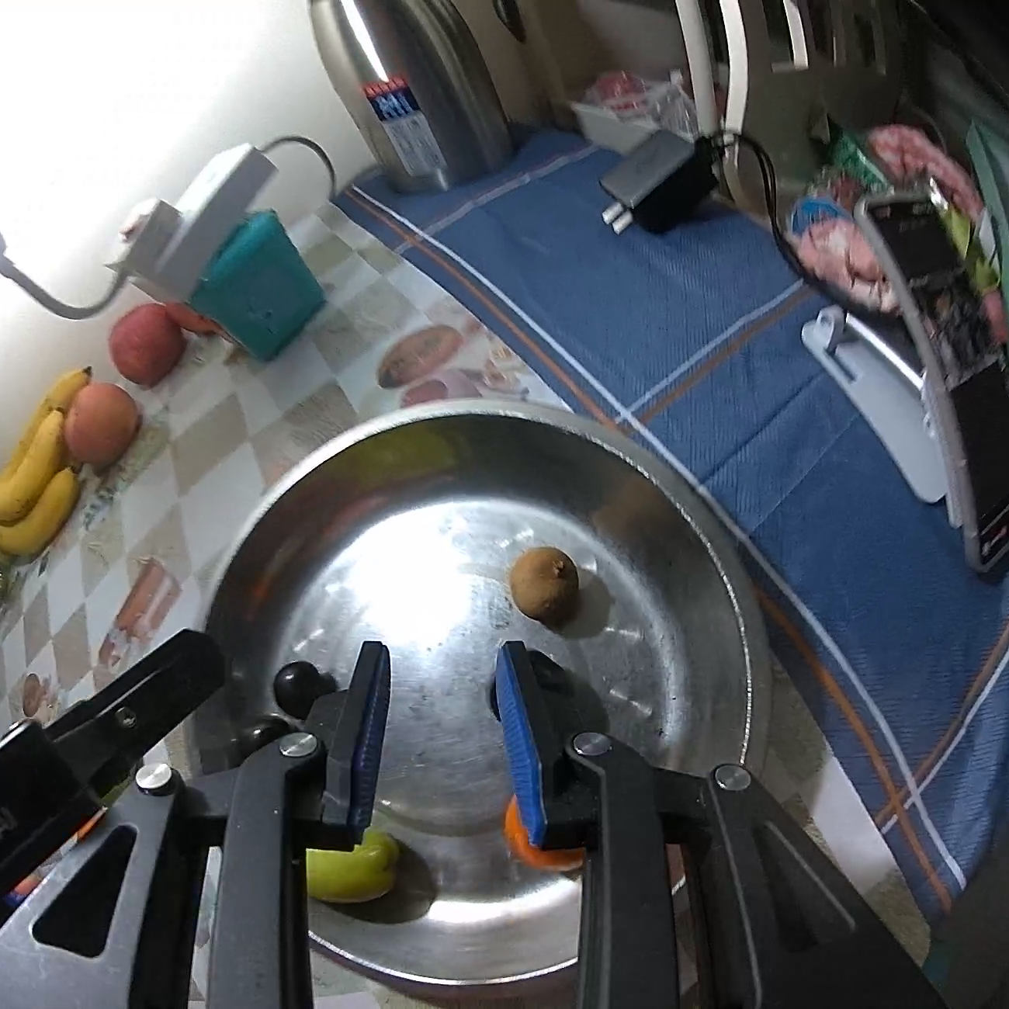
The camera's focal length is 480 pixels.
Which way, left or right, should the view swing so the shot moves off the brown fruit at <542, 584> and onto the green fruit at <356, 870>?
left

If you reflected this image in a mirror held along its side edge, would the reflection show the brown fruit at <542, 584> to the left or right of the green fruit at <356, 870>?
left

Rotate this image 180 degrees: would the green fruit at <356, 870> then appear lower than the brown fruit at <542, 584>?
no

